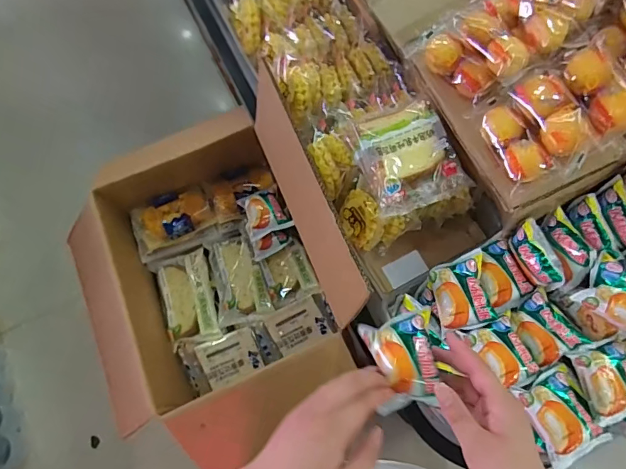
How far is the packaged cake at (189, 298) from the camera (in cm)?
82.1
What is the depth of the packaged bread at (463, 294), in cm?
57.3
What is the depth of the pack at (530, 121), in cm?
50.1
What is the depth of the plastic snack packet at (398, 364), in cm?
44.1
